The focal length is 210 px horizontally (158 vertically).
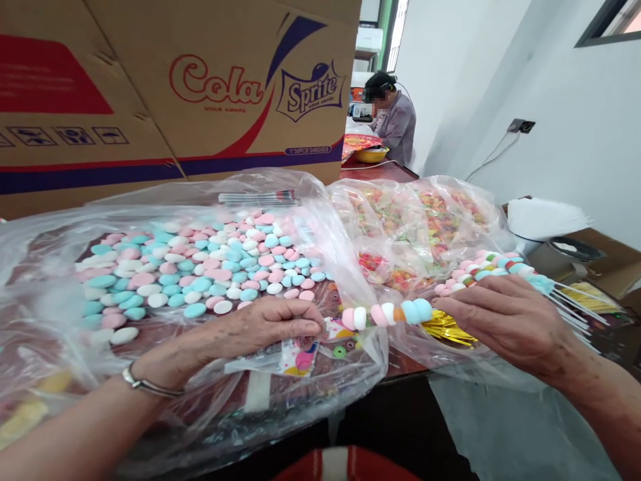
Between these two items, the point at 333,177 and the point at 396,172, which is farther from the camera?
the point at 396,172

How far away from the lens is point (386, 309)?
20.4 cm

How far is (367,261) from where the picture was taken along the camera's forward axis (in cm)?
37.1

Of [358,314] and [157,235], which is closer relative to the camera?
[358,314]

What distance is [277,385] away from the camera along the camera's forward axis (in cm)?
26.8

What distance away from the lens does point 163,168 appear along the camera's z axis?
0.46m

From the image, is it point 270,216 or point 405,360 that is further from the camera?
point 270,216

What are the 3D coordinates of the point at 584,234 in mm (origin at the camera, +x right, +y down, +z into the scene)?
(853, -27, 540)

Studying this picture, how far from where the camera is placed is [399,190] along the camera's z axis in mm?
529

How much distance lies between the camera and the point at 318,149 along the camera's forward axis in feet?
1.91

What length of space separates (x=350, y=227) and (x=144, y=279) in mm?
361

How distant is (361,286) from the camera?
12.36 inches

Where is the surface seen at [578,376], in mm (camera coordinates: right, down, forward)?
(191, 134, 124)

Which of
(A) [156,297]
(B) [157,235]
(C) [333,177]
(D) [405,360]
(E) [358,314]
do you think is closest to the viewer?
(E) [358,314]

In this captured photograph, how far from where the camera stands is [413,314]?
190mm

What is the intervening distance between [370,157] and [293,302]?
1024 mm

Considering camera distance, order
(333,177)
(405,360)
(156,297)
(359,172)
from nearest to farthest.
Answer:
(405,360) → (156,297) → (333,177) → (359,172)

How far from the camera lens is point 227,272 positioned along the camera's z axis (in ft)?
1.24

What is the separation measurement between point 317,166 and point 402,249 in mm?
434

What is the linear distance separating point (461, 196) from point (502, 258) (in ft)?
1.03

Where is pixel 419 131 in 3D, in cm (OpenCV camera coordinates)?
(96.2, -140.1, 189.0)

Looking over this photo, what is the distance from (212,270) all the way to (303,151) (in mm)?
437

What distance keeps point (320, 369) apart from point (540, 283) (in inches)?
15.41
